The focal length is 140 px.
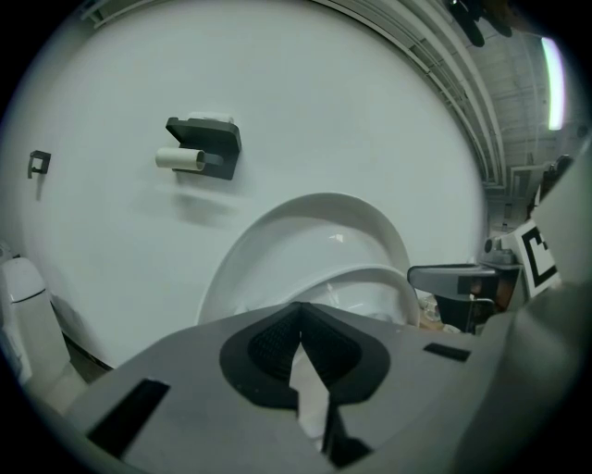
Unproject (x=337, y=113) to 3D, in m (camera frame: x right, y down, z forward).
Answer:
(0.130, -0.411, 0.367)

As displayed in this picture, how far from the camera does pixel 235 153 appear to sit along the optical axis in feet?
0.98

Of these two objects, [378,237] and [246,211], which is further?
[246,211]

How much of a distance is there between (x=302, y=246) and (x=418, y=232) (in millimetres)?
669

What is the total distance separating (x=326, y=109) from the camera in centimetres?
35.5

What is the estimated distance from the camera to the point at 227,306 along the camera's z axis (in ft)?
0.44

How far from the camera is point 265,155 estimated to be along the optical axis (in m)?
0.33

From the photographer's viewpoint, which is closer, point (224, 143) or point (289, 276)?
point (289, 276)

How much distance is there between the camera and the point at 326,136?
0.37 m

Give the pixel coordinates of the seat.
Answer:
(375, 277)

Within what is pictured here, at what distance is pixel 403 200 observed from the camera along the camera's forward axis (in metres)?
0.49

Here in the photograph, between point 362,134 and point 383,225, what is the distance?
1.310 ft

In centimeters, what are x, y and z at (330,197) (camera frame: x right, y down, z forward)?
(4.1, -4.9, 17.1)

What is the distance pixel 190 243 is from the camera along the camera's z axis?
301mm

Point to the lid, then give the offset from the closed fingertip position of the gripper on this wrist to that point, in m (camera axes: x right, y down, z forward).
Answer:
[314, 222], offset (0.015, -0.072, 0.077)

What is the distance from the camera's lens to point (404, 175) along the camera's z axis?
0.48m

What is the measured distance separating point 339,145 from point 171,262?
1.927 ft

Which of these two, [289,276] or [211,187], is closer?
[289,276]

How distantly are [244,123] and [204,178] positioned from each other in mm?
180
